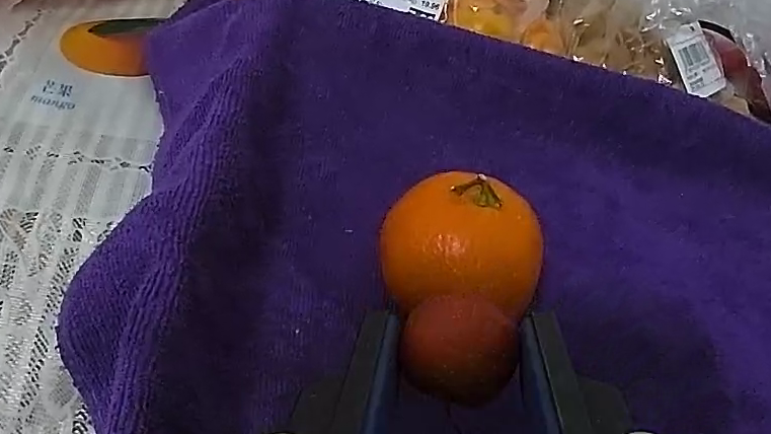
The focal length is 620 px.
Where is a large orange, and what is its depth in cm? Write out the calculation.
Pixel: (459, 234)
Endpoints: (379, 237), (542, 249)
Size in the image = √((542 - 379)² + (249 - 237)²) = 163 px
True size ≈ 4.1 cm
Depth = focal length · true size / size in the image = 620 · 4.1 / 163 = 15.6 cm
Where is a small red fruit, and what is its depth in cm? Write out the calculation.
Pixel: (459, 344)
Endpoints: (449, 402), (470, 296)
Size in the image = √((470 - 449)² + (402 - 296)²) = 108 px
True size ≈ 2.1 cm
Depth = focal length · true size / size in the image = 620 · 2.1 / 108 = 12.1 cm
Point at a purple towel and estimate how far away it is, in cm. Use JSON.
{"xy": [718, 257], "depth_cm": 23.0}
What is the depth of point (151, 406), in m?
0.094
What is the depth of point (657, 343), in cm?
18.6
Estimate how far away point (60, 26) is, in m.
0.203
